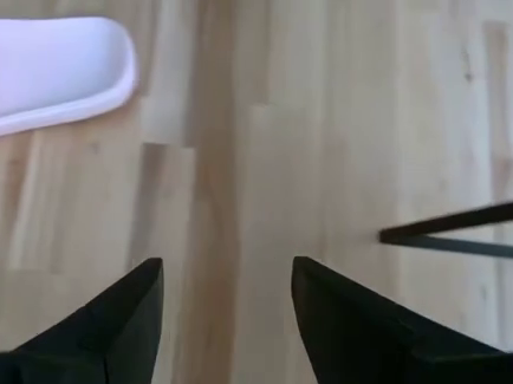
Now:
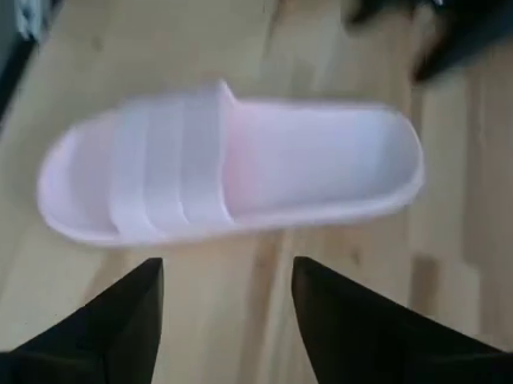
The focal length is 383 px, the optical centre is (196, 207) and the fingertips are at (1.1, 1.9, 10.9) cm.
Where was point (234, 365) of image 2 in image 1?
out of view
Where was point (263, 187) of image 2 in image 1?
[0, 93]
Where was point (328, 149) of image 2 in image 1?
[56, 55]
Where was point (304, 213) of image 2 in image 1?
[39, 113]
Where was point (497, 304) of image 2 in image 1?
[208, 176]
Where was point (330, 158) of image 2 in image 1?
[59, 64]
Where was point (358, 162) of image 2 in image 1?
[82, 65]
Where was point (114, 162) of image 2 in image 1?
out of view
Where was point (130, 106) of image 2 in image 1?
out of view
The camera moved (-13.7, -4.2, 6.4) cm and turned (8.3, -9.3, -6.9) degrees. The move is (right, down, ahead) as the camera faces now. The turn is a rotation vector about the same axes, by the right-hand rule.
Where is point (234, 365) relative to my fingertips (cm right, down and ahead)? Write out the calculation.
Same point in image 1: out of view, so can't triangulate
Depth ≈ 24.1 cm
Right of the camera = (x − centre x) × depth / focal length = (234 − 196) × 24.1 / 383 = 2.4 cm
Down from the camera = (y − centre y) × depth / focal length = (365 − 207) × 24.1 / 383 = 9.9 cm
From the fingertips = (right, down, depth) − fingertips = (2.4, 9.9, 24.1) − (1.1, 1.9, 10.9) = (1.3, 8.0, 13.2) cm
Between the fingers? no
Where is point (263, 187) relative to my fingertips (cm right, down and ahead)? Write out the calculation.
Same point in image 1: (0, 93)
Lens distortion: small
Without the rotation = (0, 93) rotated by (-8.3, 9.3, 6.9) degrees = (88, 140)
Parallax in x = 88 − 263 = -175 px
Pixels from centre = 88 − 196 = -108 px
Depth = (focal length × move right − pixels from centre × move ahead) / parallax = (383 × (-13.7) − (-108) × 6.4) / (-175) = (-5247.1 − (-691.2)) / (-175) = -4555.9 / (-175) = 26.0 cm
Right of the camera = (x − centre x) × depth / focal length = (263 − 196) × 26.0 / 383 = 4.5 cm
Down from the camera = (y − centre y) × depth / focal length = (187 − 207) × 26.0 / 383 = -1.4 cm
From the fingertips = (right, down, depth) − fingertips = (4.5, -1.4, 26.0) − (1.1, 1.9, 10.9) = (3.4, -3.3, 15.1) cm
Between the fingers? no
